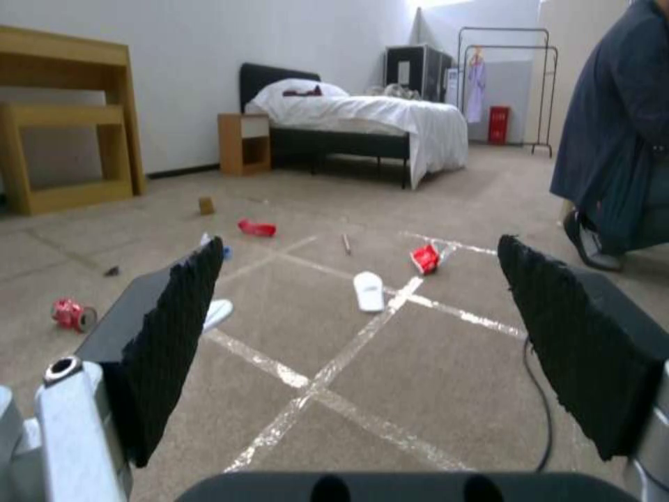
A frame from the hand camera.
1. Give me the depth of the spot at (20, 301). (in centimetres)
114.8 cm.
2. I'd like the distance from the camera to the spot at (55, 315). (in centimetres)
100.5 cm.
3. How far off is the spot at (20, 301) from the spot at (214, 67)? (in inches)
107.5 in.
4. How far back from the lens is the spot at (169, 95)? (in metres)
3.059 m.
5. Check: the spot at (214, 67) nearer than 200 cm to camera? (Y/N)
N.
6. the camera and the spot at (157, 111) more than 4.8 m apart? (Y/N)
N.
